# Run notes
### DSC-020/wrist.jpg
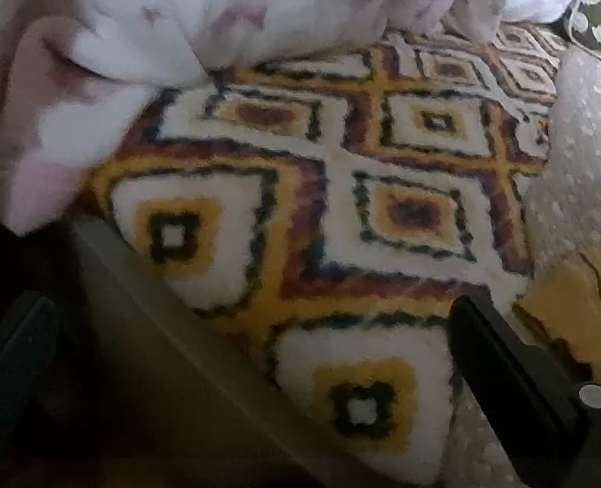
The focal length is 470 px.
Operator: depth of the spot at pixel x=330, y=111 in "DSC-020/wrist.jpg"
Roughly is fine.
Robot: Estimated at 34 cm.
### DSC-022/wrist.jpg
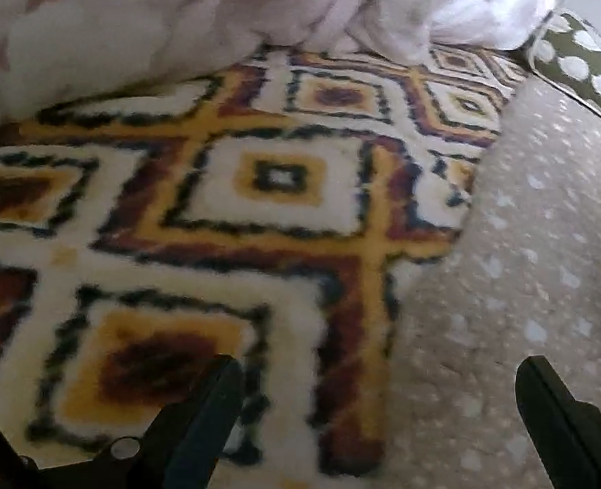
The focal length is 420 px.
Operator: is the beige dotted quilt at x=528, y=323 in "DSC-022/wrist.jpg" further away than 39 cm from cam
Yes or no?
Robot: No
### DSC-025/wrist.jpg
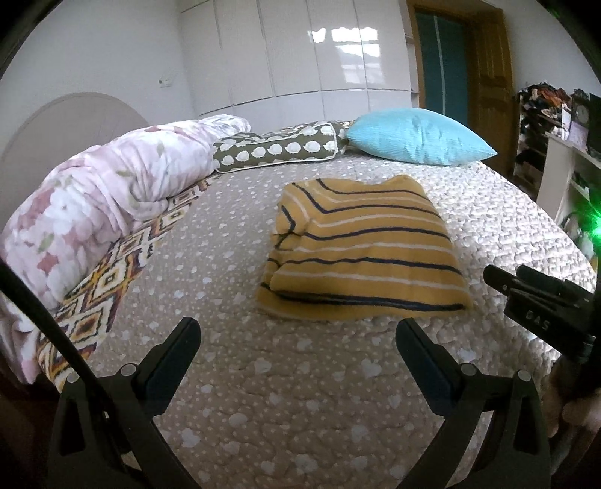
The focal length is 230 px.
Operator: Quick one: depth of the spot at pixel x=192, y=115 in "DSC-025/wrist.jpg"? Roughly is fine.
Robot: It's roughly 186 cm from the lens.
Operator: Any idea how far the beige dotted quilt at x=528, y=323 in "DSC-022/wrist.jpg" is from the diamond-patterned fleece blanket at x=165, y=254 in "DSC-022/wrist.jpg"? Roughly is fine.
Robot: It's about 17 cm.
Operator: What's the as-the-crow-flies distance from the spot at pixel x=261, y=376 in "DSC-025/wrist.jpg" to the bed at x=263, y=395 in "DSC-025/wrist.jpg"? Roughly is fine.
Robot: 2 cm
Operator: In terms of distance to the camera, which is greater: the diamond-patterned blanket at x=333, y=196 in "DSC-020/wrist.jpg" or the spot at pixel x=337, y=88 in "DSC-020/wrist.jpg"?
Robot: Farther: the spot at pixel x=337, y=88 in "DSC-020/wrist.jpg"
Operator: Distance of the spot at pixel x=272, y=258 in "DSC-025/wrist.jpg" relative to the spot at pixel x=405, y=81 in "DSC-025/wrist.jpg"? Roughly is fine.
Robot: About 228 cm, straight-line.
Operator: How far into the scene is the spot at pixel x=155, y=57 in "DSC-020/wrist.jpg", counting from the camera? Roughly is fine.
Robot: It's roughly 26 cm from the lens.
